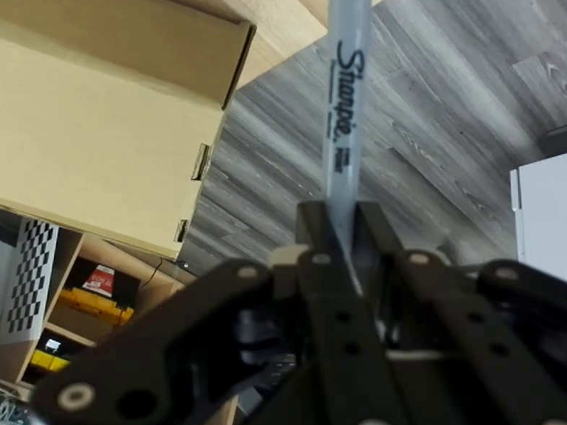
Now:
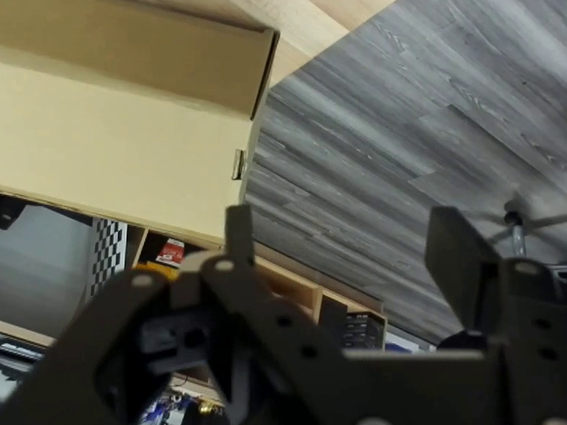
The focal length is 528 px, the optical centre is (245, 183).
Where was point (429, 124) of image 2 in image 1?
[371, 165]
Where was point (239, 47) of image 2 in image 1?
[213, 36]
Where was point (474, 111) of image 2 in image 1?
[413, 155]
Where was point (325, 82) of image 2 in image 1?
[272, 115]
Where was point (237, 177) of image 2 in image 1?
[196, 178]
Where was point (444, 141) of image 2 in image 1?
[383, 183]
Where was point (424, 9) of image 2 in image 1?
[373, 52]
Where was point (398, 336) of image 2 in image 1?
hidden
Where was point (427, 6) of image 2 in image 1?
[376, 50]
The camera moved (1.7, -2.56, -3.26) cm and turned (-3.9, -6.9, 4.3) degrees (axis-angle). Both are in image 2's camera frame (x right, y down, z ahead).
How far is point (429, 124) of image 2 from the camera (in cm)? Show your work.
In image 1: (371, 165)
Lens distortion: small
Without the rotation = (371, 165) rotated by (3.9, 6.9, -4.3) degrees = (438, 115)
Parallax in x = 438 - 429 = 9 px, too small to triangulate
Depth ≈ 186.7 cm
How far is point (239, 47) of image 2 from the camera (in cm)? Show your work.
In image 1: (213, 36)
Lens distortion: small
Without the rotation = (213, 36) rotated by (3.9, 6.9, -4.3) degrees = (264, -3)
Parallax in y = -3 - 47 = -50 px
Pixels from centre = -3 - 183 = -186 px
Depth = (focal length × move down - pixels from centre × move ahead) / parallax = (528 × (-2.56) - (-186) × (-3.26)) / (-50) = (-1351.68 - 606.36) / (-50) = -1958.04 / (-50) = 39.2 cm
